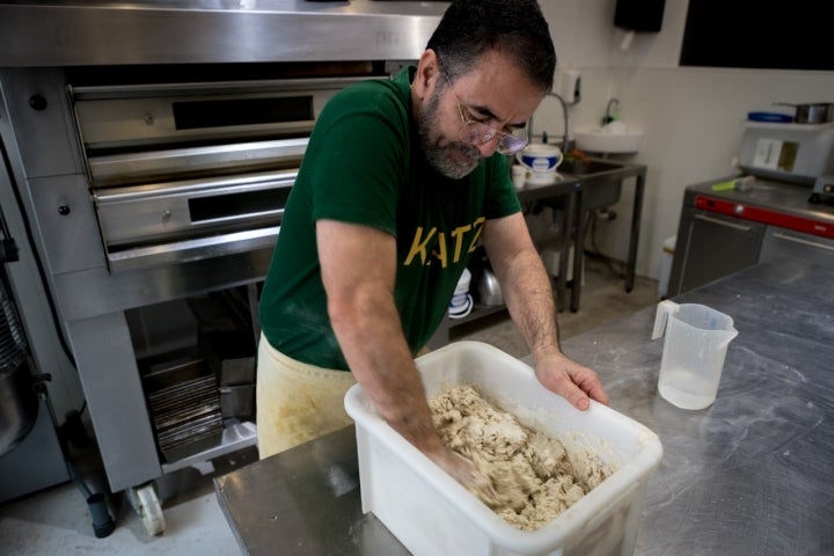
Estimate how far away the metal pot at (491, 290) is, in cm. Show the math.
Edge pixels: (486, 269), (493, 306)
Actual size ≈ 20.5 cm
Apparent size = √((493 − 486)² + (306 − 269)²) = 38 px
Focal length ≈ 560 px
Depth = focal length × actual size / apparent size = 560 × 20.5 / 38 = 302.1 cm
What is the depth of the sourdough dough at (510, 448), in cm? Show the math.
Edge pixels: (430, 398), (595, 488)
Actual size ≈ 27.8 cm
Apparent size = √((595 − 430)² + (488 − 398)²) = 188 px
Depth = focal length × actual size / apparent size = 560 × 27.8 / 188 = 82.8 cm
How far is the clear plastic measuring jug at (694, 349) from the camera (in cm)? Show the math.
Edge pixels: (694, 303), (694, 410)
Actual size ≈ 21.1 cm
Apparent size = 410 − 303 = 107 px
Depth = focal length × actual size / apparent size = 560 × 21.1 / 107 = 110.4 cm
